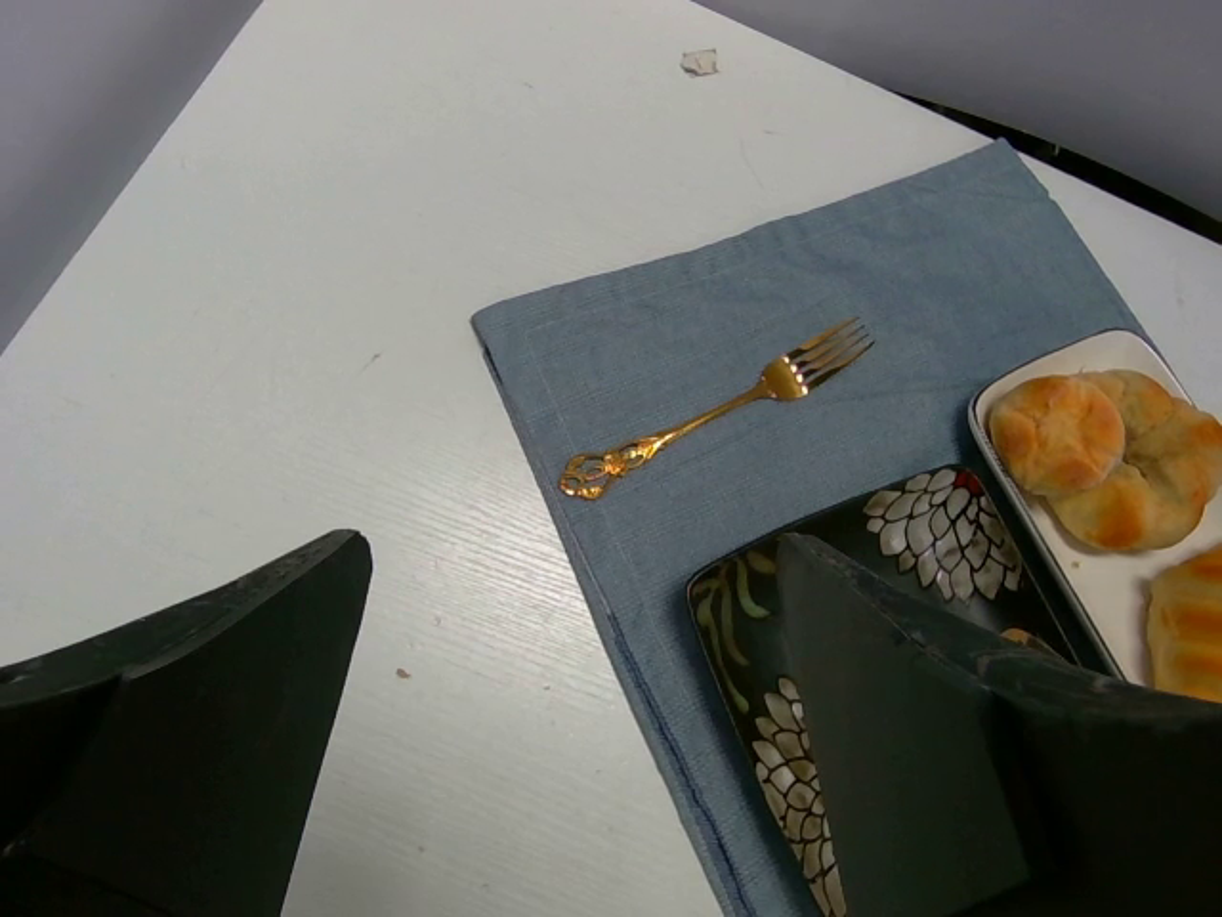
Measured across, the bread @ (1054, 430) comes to 6.5 centimetres.
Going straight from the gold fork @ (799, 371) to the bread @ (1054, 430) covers 14.1 centimetres.
